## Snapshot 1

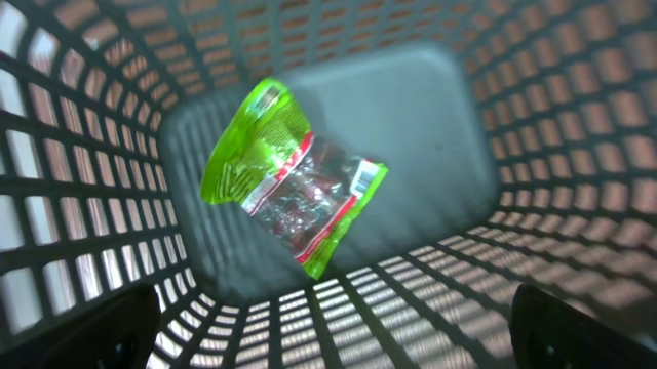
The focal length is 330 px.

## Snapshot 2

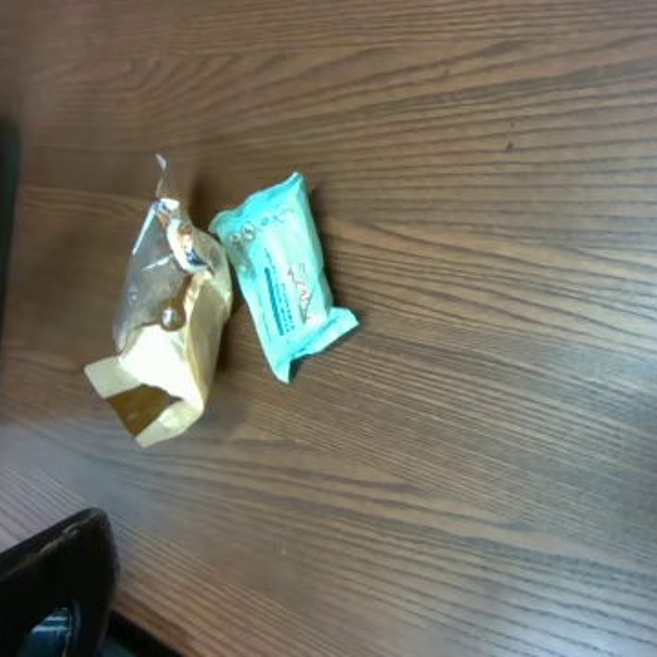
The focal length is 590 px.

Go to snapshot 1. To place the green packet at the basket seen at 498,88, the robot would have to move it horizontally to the right in the image.
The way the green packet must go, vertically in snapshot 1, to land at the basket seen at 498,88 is up.
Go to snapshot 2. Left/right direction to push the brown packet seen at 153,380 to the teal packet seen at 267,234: right.
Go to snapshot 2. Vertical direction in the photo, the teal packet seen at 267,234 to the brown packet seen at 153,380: down.
